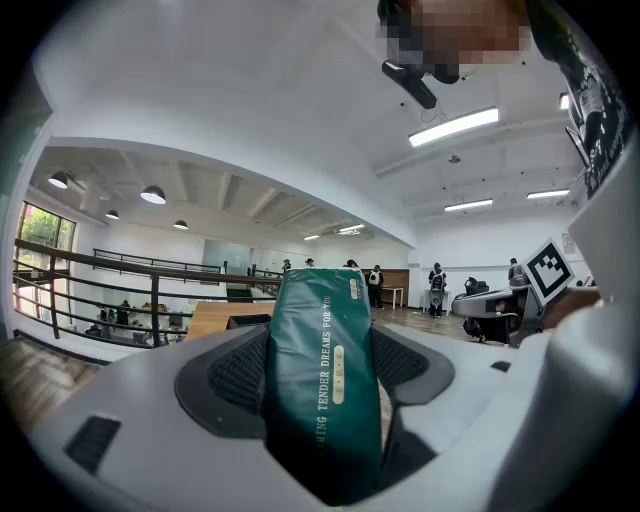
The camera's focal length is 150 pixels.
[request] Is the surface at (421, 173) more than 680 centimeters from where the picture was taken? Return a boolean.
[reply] false
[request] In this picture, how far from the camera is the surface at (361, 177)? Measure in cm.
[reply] Maybe 285.0 centimeters.
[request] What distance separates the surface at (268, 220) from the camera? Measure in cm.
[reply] Looks like 672.5 centimeters.
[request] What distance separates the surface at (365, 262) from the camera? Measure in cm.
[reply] About 608.2 centimeters.
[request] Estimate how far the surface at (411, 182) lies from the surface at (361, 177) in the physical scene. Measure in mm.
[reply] approx 1605 millimeters
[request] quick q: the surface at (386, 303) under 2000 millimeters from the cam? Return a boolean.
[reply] false
